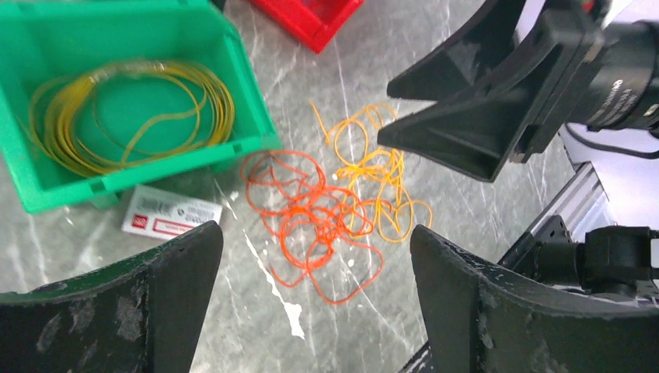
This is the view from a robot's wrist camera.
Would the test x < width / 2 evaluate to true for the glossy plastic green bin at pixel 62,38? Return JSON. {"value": "yes"}
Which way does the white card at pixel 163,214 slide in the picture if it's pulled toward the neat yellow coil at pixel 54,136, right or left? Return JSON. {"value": "left"}
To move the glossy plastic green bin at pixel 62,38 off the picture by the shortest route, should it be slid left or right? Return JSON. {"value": "left"}
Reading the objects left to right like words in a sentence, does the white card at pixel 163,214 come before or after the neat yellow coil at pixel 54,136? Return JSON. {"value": "after"}
